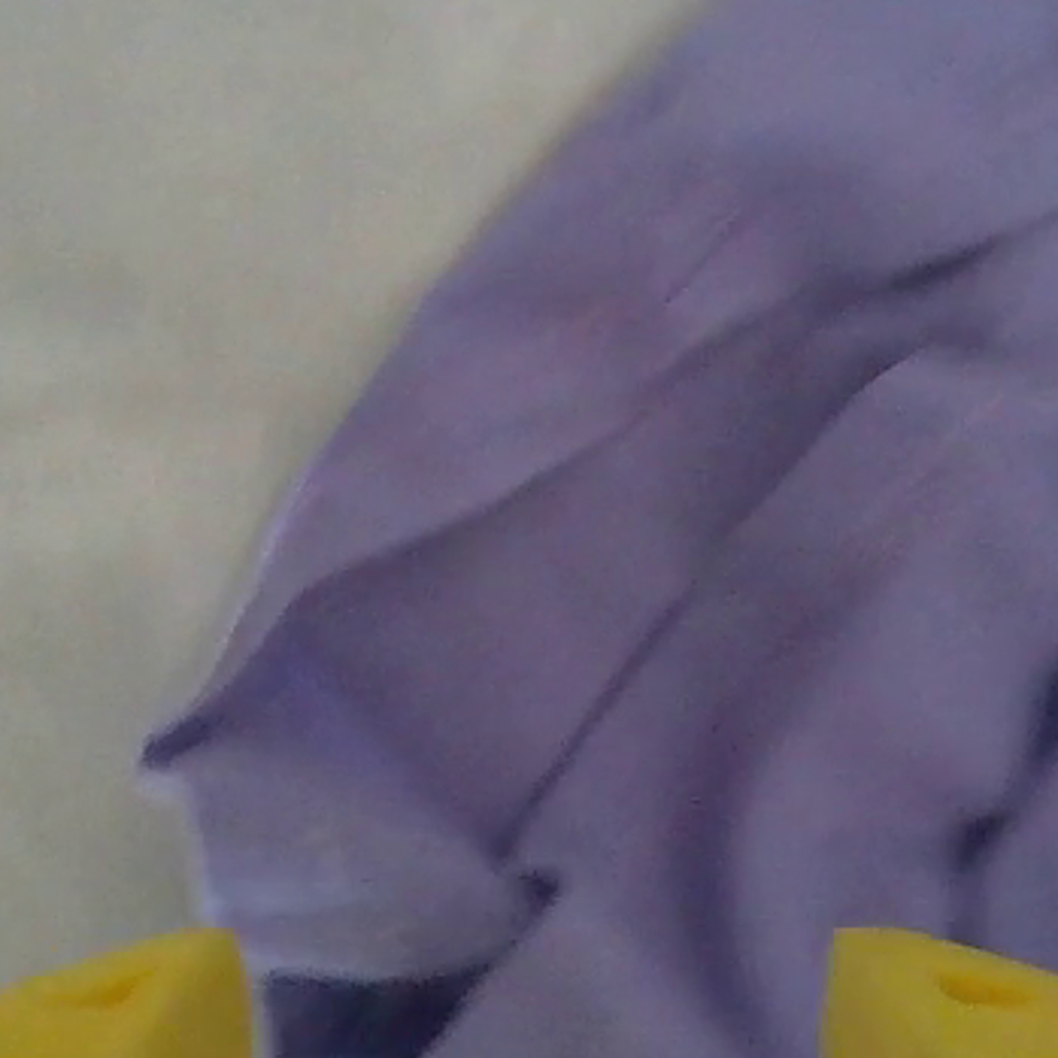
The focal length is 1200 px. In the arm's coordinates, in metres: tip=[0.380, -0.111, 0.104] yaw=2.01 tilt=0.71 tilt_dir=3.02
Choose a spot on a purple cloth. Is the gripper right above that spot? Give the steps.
Purple cloth: at (598, 616)
Where the gripper would land: (318, 879)
Error right in the image ≈ 0.047 m
Error up in the image ≈ 0.035 m
Image right, in the arm's axes = (cos(yaw), sin(yaw)) = (cos(2.01), sin(2.01)) = (-0.425, 0.905)
Image up, in the arm's axes = (-sin(yaw), cos(yaw)) = (-0.905, -0.425)
Move = error right * image right + error up * image up = 0.047 * (-0.425, 0.905) + 0.035 * (-0.905, -0.425) = (-0.052, 0.028) m
Target = tip + move = (0.380, -0.111) + (-0.052, 0.028) = (0.328, -0.083) m
Distance to move = sqrt((-0.052)^2 + 0.028^2) = 0.059 m
Lined up (within 0.02 m)? 0.059 >= 0.02, so no
